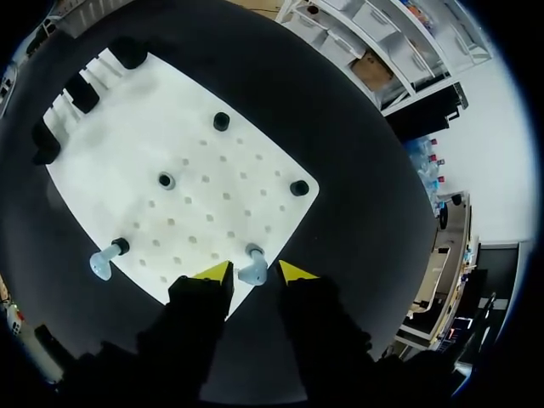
depth of point (323, 104) 6.9 inches.
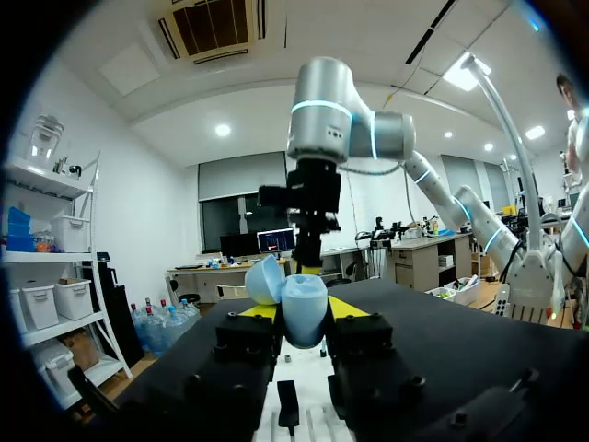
depth of point (239, 203) 125.1 inches.
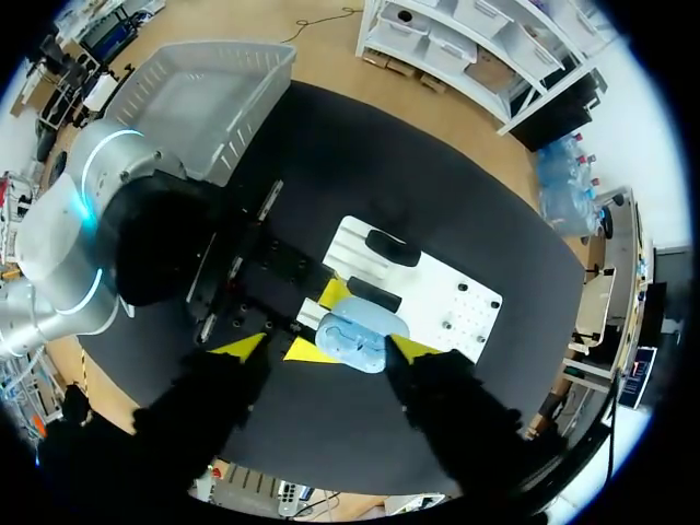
depth of point (299, 284) 5.4 inches.
